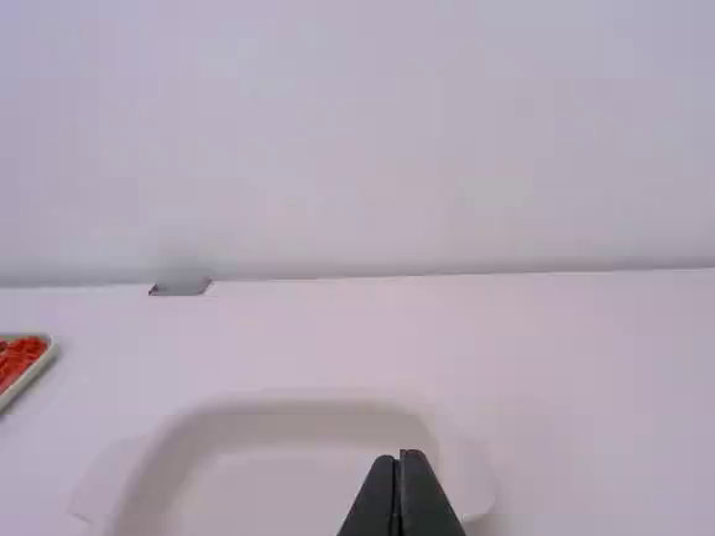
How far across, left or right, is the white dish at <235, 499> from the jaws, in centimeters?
10.7 to the left

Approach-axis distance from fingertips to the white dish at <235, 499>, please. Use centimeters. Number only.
15.5

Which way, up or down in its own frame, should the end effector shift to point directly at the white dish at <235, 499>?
down

